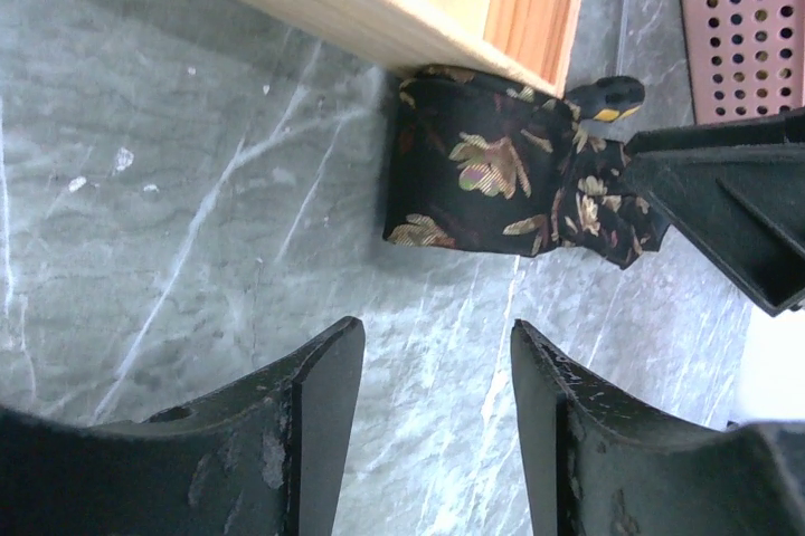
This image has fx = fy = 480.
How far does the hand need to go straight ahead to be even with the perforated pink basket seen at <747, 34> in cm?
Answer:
28cm
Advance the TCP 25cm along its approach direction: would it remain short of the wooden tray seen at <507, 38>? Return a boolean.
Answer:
false
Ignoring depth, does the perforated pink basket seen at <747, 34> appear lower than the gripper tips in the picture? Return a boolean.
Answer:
false
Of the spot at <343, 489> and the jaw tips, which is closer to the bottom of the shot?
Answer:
the spot at <343, 489>
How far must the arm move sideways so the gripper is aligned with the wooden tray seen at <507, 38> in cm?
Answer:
right: 3cm
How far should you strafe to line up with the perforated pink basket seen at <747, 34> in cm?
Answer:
right: 22cm
